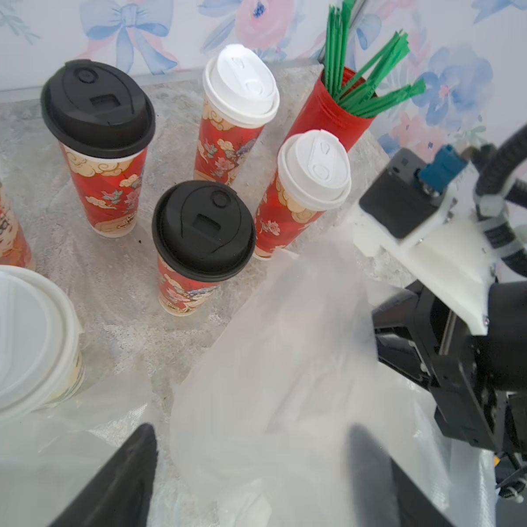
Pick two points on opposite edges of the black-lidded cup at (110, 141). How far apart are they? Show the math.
Physical span ~ 8.4 cm
Opposite edges: (66, 161), (155, 122)
Span in the image = sqrt((155 - 66)**2 + (161 - 122)**2) = 97 px
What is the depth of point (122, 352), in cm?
34.5
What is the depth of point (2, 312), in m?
0.167
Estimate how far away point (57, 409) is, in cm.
30.4
